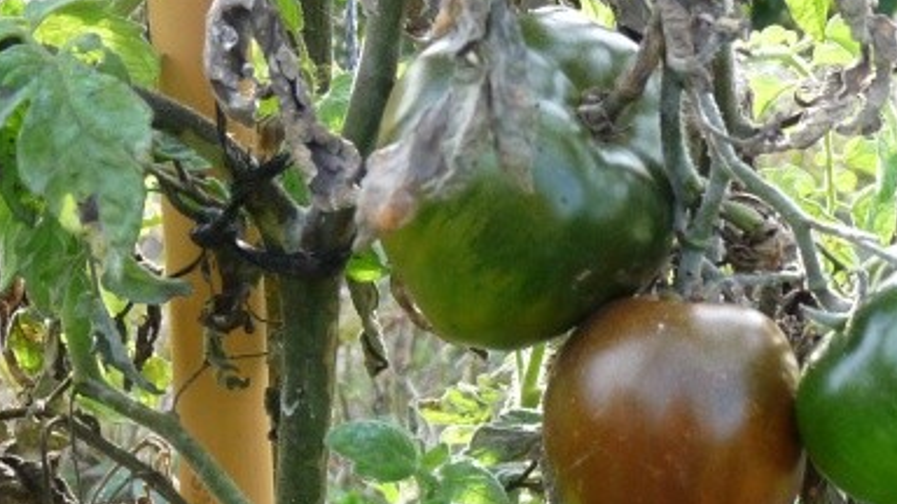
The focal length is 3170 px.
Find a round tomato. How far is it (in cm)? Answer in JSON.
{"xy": [543, 222], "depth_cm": 74.1}
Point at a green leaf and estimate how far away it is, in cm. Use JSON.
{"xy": [75, 143], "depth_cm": 75.9}
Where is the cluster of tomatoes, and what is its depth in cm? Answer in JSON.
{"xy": [669, 488], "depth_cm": 73.2}
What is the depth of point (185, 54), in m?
0.88
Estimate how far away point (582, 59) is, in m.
0.78
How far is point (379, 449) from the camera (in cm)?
82.4
